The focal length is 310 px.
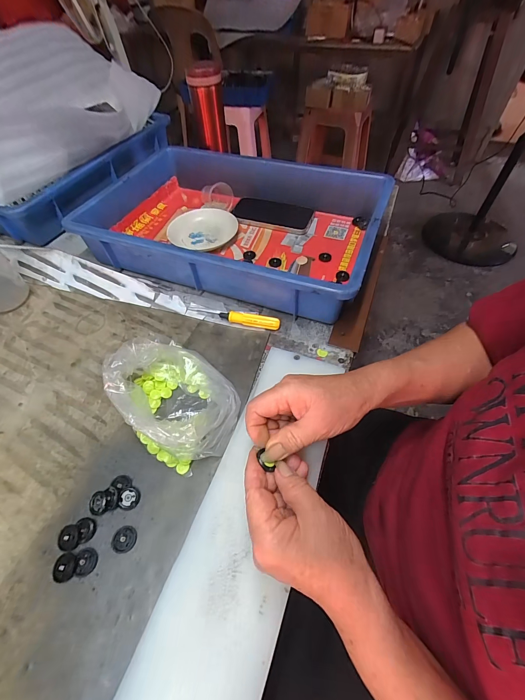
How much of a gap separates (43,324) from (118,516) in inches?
11.33

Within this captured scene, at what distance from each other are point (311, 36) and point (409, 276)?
1.014 metres

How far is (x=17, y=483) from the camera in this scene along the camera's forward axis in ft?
0.992

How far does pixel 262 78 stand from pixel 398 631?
1.814 meters

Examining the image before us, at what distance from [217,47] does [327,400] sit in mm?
1835

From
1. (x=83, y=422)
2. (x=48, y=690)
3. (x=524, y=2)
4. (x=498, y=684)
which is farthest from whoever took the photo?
(x=524, y=2)

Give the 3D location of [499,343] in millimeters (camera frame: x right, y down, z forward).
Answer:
(221, -6, 287)

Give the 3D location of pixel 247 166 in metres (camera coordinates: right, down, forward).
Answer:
(-0.026, -0.312, 0.523)

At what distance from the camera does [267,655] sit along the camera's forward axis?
218 mm

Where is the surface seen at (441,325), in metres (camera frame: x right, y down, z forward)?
(0.674, -0.094, 1.154)

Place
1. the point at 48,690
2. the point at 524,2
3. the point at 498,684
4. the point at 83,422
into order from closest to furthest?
the point at 498,684
the point at 48,690
the point at 83,422
the point at 524,2

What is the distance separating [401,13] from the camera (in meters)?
1.147

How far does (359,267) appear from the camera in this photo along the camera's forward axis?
1.161 feet

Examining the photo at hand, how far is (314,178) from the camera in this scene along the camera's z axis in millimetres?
510

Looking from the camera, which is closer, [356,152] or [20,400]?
[20,400]

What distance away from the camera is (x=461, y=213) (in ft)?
4.577

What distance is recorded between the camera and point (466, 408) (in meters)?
0.260

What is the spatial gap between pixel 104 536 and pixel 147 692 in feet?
0.365

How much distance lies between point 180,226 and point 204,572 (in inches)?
18.98

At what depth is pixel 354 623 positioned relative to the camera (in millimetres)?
189

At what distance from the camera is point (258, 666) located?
0.702ft

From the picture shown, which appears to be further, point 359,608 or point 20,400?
point 20,400

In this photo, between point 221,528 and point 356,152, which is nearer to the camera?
point 221,528
